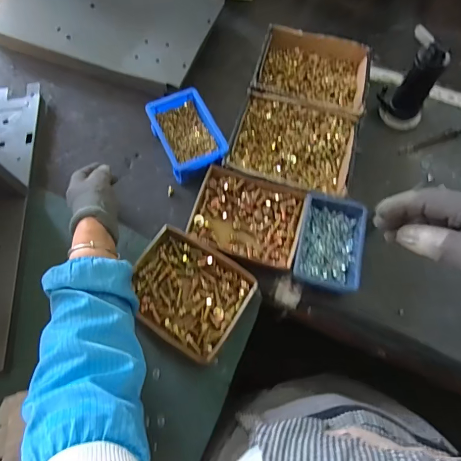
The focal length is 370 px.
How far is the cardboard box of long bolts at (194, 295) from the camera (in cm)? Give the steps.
Edges: (136, 262), (235, 325)
Physical span: about 17.6 cm
Apparent span = sqrt((235 - 136)^2 + (325 - 262)^2) = 117 px
Depth = focal length * physical span / apparent span = 370 * 17.6 / 117 = 55.7 cm
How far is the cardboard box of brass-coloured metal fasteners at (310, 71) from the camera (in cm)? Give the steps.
Edges: (261, 53), (367, 82)
Physical span: about 22.0 cm
Apparent span = sqrt((367 - 261)^2 + (82 - 53)^2) = 110 px
Depth = focal length * physical span / apparent span = 370 * 22.0 / 110 = 74.0 cm
